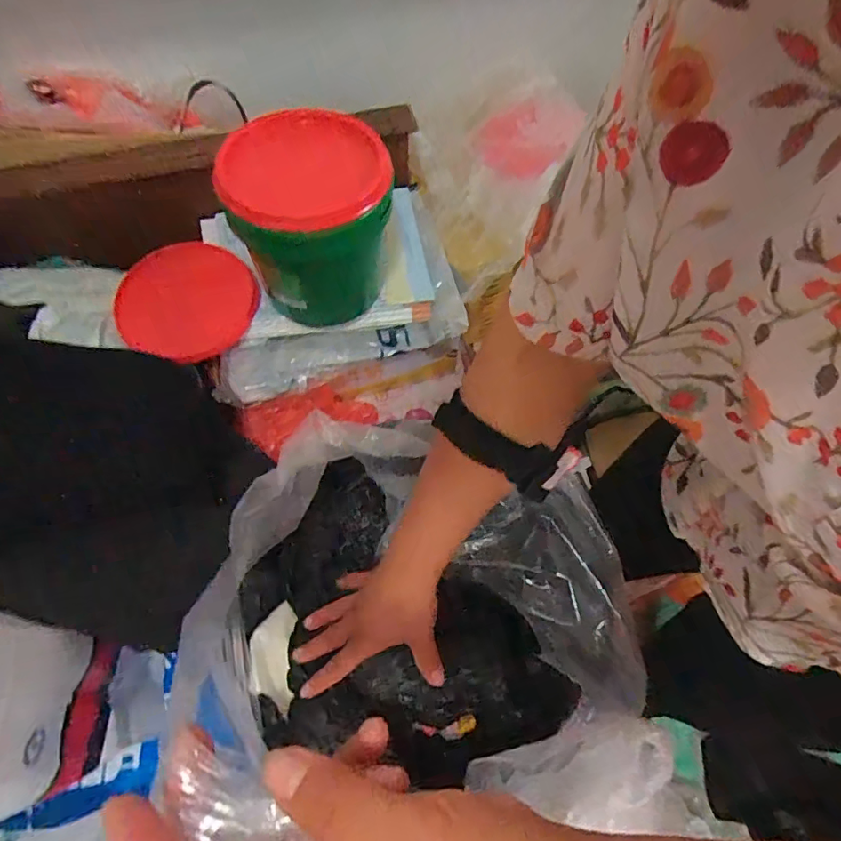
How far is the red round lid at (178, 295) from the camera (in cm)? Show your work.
Opposite edges: (113, 304), (259, 304)
True size ≈ 21.0 cm
Size in pixels = 259 - 113 = 146 px
Focal length ≈ 510 px
Distance from the camera = focal length × true size / size in pixels = 510 × 21.0 / 146 = 73.4 cm
